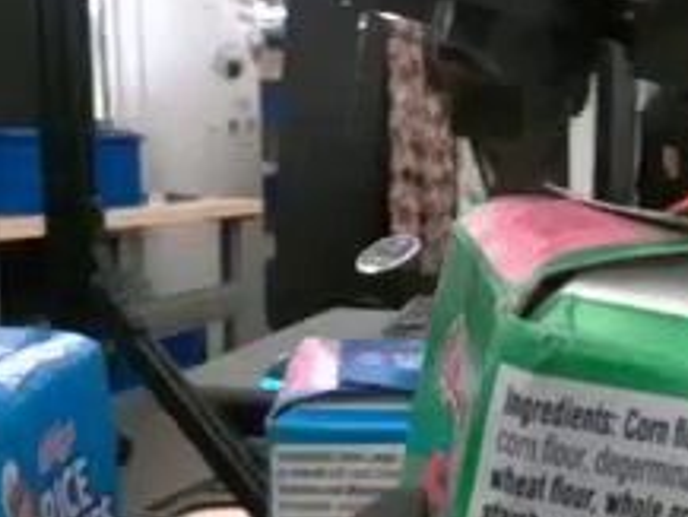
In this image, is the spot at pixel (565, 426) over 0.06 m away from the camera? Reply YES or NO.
YES
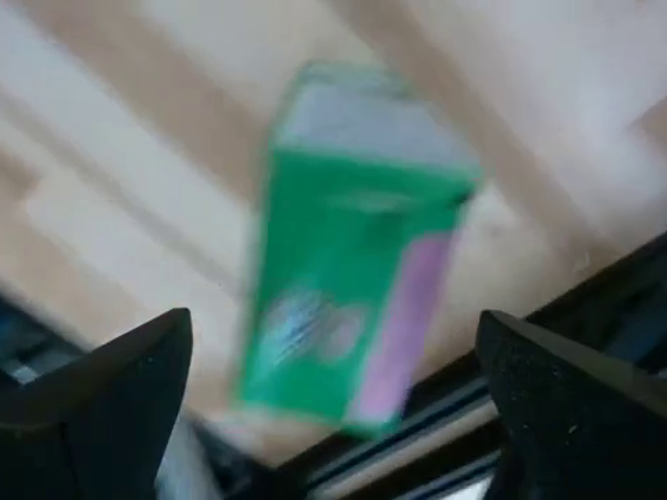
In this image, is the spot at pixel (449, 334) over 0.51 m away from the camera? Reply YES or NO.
NO
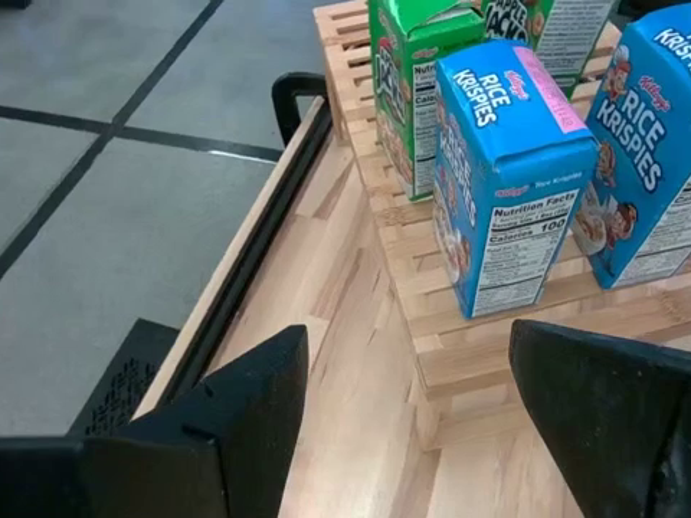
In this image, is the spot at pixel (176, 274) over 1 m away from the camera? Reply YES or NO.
YES
